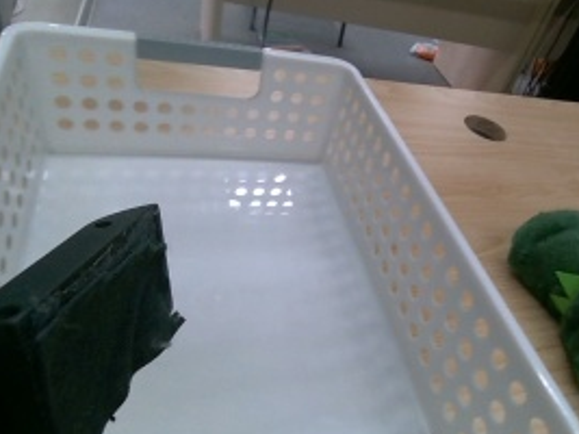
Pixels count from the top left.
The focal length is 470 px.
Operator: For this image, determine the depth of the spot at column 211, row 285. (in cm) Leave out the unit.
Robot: 27.5
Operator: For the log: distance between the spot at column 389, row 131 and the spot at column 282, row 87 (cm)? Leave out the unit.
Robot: 9.5
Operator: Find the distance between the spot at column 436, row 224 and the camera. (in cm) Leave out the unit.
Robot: 23.1
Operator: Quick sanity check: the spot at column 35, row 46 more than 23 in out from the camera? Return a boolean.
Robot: False
